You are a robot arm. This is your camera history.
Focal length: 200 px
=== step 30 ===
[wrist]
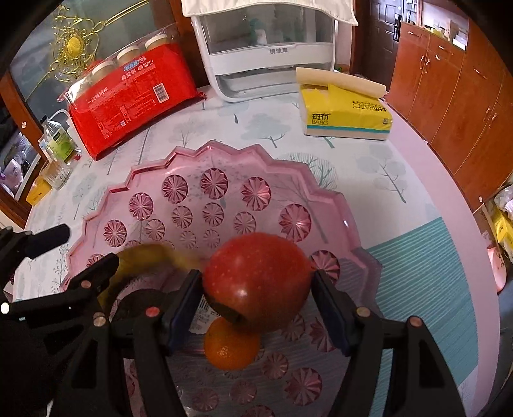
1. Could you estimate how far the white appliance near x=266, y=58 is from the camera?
9.7 in.
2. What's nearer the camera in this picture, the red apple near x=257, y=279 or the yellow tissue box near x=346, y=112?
The red apple.
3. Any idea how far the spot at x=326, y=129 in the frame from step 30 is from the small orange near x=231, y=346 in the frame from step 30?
11.0 in.
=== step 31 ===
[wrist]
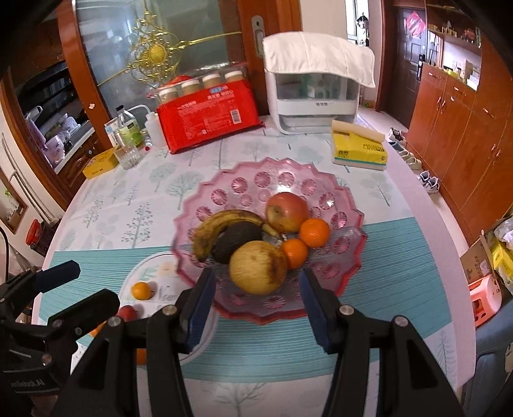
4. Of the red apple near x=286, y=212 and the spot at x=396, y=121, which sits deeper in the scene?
The spot at x=396, y=121.
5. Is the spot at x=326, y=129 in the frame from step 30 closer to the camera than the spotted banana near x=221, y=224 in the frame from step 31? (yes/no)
Yes.
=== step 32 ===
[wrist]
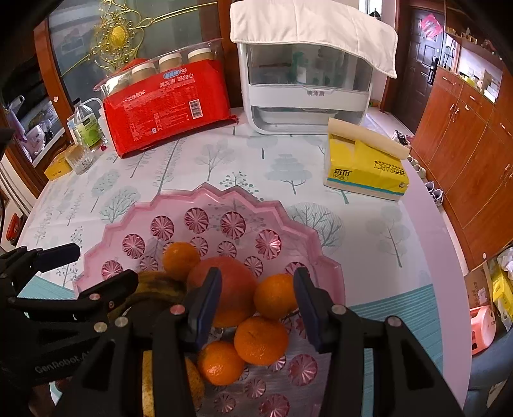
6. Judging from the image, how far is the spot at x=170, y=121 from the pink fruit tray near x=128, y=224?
10.7 in.
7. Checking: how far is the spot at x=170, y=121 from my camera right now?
13.9 in.
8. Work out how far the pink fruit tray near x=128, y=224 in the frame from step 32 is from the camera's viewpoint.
7.6 in.
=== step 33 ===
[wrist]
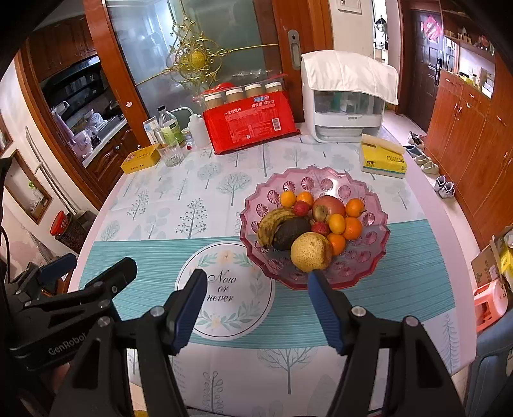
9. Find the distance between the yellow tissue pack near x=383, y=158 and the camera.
16.8 in.
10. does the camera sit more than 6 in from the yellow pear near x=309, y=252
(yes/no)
Yes.
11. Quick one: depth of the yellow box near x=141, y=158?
26.2 in.
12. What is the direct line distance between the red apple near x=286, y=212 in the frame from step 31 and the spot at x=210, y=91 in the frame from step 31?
16.8 in.
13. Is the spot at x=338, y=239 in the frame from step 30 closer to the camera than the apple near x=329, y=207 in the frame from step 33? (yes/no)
Yes.
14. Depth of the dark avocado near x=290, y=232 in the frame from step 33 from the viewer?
13.5 in.
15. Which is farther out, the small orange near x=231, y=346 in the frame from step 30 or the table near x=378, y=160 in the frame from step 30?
The table.
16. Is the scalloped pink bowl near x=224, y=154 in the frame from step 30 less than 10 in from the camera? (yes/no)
Yes.
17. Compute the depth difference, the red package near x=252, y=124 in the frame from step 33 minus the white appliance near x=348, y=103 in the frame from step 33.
4.4 in.
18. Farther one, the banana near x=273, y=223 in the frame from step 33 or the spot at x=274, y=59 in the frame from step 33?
The spot at x=274, y=59 in the frame from step 33.
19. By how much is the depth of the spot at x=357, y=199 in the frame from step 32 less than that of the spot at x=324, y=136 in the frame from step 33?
11.8 in.
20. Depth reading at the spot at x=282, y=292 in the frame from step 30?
3.7 in.
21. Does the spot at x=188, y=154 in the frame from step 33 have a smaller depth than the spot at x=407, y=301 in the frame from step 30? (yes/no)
No.
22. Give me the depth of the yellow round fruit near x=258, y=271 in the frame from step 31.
8.3 in.
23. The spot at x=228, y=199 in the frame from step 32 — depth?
7.9 in.
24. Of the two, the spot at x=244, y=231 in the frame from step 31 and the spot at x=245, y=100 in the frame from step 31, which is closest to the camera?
The spot at x=244, y=231 in the frame from step 31.
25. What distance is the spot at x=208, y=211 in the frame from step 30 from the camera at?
7.4 in.
